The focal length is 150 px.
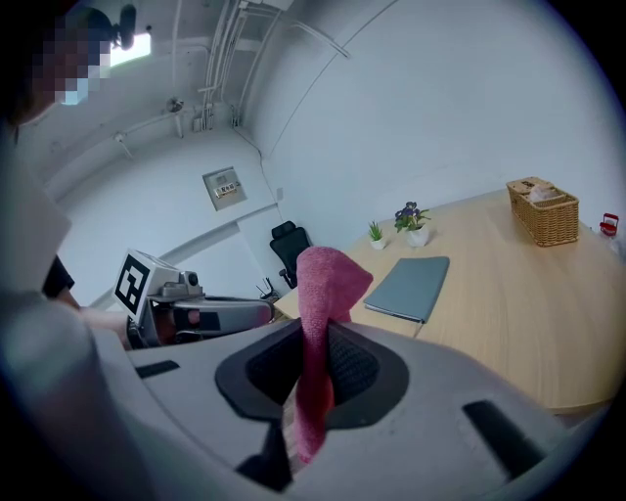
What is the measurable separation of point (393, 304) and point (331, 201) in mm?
1411

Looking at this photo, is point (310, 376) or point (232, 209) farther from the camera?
point (232, 209)

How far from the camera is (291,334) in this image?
0.262 feet

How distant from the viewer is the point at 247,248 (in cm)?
204.9

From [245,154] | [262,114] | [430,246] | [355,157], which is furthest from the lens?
[245,154]

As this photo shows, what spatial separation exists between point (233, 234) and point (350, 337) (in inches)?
88.21

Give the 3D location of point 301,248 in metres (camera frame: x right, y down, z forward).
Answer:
(-0.170, 0.041, 2.104)

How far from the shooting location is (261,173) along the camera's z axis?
2193 millimetres

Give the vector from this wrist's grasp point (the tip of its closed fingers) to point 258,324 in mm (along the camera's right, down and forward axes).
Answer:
(-47, 26, 24)

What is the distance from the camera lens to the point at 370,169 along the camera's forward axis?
3.490 feet

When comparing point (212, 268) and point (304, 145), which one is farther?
point (212, 268)

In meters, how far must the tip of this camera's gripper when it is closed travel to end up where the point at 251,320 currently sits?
0.062

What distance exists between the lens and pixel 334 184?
1.416m

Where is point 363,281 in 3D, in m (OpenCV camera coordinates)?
(0.045, 0.032, 0.125)

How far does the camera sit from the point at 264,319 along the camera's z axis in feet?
0.438

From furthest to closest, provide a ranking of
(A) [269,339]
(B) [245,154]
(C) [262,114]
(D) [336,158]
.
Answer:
1. (B) [245,154]
2. (C) [262,114]
3. (D) [336,158]
4. (A) [269,339]

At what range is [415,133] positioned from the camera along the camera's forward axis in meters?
0.687

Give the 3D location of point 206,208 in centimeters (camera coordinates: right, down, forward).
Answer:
(-146.4, -49.9, 172.5)

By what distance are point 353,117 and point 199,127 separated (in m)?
2.368

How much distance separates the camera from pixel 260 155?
85.27 inches

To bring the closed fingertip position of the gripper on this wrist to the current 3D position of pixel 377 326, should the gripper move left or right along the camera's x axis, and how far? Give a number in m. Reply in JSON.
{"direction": "right", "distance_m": 0.138}

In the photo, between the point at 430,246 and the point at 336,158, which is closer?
the point at 430,246

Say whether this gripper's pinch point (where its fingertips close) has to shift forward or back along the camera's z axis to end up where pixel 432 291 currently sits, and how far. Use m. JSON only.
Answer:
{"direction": "forward", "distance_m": 0.146}

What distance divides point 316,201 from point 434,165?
1.264m

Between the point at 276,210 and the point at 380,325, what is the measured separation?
2.265 m

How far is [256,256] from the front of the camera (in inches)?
80.95

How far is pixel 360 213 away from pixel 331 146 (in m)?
0.698
